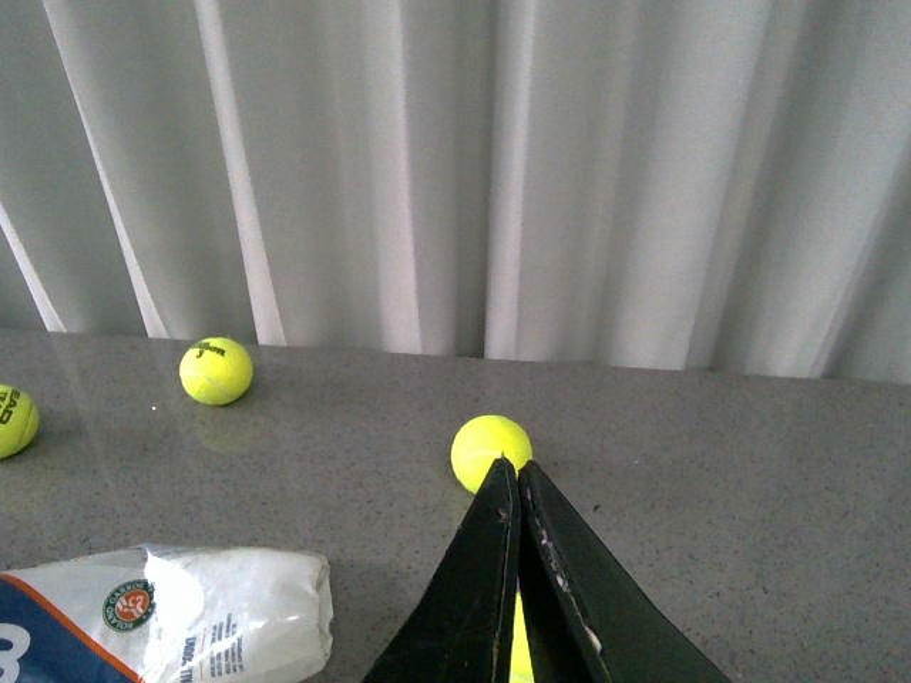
Would the tennis ball located at (217,366) go between two walls 1.5 inches apart? Return a boolean. False
depth of the tennis ball located at (217,366)
Use inches. Digits only. 22.1
